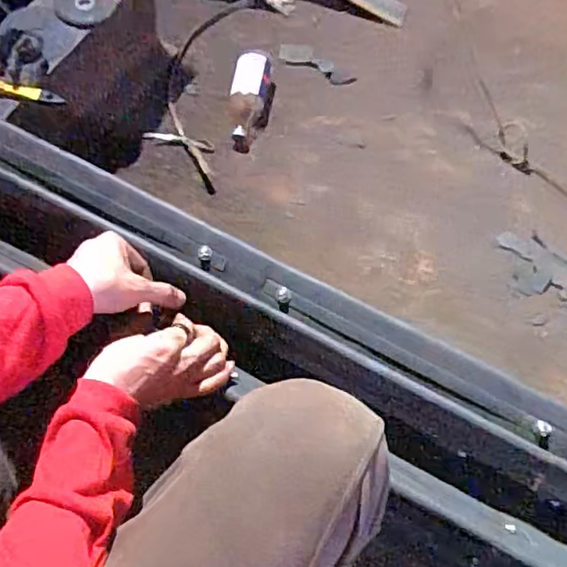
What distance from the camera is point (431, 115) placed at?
109.0 centimetres

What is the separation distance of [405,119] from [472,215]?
0.218m

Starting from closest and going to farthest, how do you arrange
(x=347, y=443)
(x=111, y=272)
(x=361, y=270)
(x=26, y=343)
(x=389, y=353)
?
(x=347, y=443)
(x=26, y=343)
(x=111, y=272)
(x=389, y=353)
(x=361, y=270)

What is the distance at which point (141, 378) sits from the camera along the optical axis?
18.97 inches

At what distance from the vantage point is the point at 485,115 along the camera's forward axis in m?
1.080

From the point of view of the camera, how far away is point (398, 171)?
105.5cm

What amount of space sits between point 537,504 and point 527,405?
93 mm

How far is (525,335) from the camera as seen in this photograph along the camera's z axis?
3.057ft

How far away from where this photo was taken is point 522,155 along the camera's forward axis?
105.6cm

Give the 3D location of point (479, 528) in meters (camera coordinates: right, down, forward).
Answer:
(0.171, 0.215, 0.501)

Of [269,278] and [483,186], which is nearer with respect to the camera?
[269,278]

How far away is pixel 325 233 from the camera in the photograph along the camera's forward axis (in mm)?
986

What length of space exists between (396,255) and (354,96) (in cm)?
31.8

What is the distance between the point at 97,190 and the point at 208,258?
0.141 metres

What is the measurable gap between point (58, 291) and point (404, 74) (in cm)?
85.8

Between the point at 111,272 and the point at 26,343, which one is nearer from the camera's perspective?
the point at 26,343

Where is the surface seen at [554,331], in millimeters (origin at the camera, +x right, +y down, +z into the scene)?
(420, 78, 934)

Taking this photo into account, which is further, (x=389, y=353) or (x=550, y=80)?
(x=550, y=80)

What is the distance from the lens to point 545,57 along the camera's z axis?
3.883 feet

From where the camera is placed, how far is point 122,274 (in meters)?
0.502

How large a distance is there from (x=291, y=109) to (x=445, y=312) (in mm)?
450

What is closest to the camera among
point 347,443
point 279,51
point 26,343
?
point 347,443

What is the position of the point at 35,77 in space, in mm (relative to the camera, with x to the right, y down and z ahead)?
(-326, -267, 785)
